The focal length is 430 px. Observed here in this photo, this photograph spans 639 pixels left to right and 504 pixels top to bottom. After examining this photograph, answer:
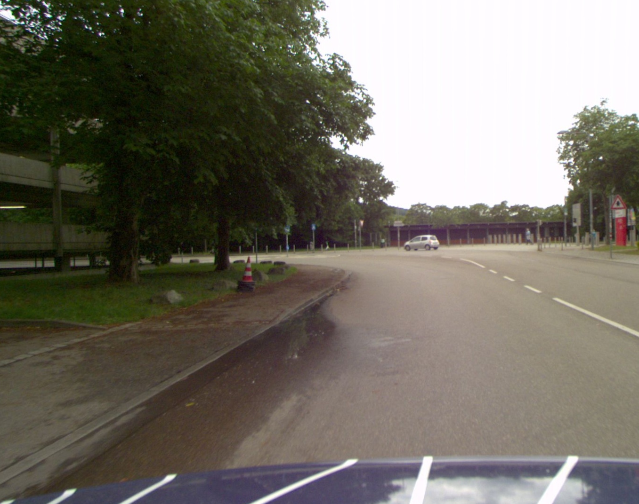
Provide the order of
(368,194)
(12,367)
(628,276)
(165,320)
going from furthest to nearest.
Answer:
(368,194) → (628,276) → (165,320) → (12,367)

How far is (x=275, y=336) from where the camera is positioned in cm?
840

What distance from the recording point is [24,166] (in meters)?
22.4

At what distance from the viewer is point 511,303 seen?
9.42 metres

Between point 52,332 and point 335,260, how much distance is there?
25.7 metres

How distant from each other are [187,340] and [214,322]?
55.8 inches

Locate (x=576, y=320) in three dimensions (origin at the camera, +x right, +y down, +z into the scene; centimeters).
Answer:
(479, 131, 711)

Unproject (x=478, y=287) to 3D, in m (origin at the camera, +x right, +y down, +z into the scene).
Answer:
(5.11, 1.12, 12.85)

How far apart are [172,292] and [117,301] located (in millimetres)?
2024

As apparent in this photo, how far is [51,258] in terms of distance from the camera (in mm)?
27054

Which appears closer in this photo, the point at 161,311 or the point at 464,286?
the point at 161,311

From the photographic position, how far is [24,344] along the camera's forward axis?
26.8ft

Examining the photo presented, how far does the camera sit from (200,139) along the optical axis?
9.63 metres

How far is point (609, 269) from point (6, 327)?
17.6 meters

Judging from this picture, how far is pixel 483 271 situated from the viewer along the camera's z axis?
17.6 meters

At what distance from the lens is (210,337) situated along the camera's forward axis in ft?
27.8

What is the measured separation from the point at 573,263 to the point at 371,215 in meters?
51.2

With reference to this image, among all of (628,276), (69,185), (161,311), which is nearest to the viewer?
(161,311)

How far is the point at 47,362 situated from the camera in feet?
23.2

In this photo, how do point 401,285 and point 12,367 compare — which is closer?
point 12,367

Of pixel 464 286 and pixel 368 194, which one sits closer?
pixel 464 286

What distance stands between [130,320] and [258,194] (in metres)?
7.24

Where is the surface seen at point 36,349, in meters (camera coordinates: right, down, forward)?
(-4.05, 1.46, 7.86)
